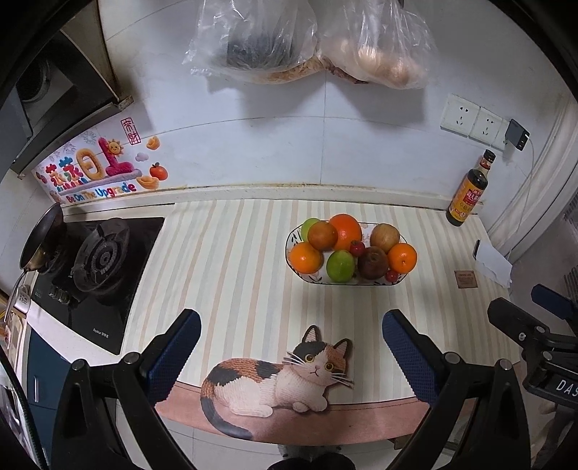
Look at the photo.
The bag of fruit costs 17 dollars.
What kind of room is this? a kitchen
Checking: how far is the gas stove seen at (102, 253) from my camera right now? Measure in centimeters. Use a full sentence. The camera sees the gas stove seen at (102, 253) at a depth of 48.9 cm.
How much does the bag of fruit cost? 17 dollars
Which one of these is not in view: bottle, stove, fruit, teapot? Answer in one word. teapot
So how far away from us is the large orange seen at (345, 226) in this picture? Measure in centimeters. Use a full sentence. The distance from the camera to the large orange seen at (345, 226) is 43.2 cm.
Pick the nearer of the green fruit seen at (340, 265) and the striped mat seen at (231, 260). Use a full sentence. For the green fruit seen at (340, 265) versus the striped mat seen at (231, 260), closer to the camera is the green fruit.
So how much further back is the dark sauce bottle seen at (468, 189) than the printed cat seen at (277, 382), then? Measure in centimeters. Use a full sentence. Along the viewing axis, the dark sauce bottle seen at (468, 189) lies beyond the printed cat seen at (277, 382) by 8.1 cm.
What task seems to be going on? handling or sorting fruit
